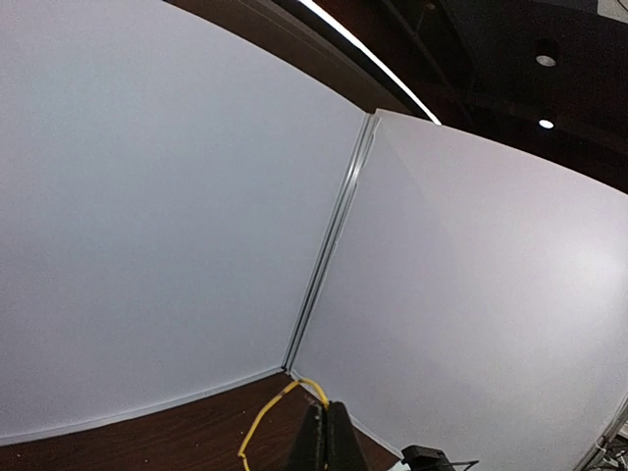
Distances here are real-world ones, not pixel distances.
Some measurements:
The direct distance between the spot at pixel 409,48 and the spot at pixel 341,373 works out to 342.9 cm.
The straight-line distance between the spot at pixel 570,400 and the spot at pixel 526,172 is 61.3 cm.
Checking the spot at pixel 137,16 against the spot at pixel 409,48, the farther from the camera turns out to be the spot at pixel 409,48.
In this image, the depth of the spot at pixel 526,172 is roughly 73.2 cm.
The distance between the camera and the spot at pixel 341,61 comes out to 302.9 cm.
From the spot at pixel 341,61 to the spot at pixel 137,16 it is 305.8 cm.
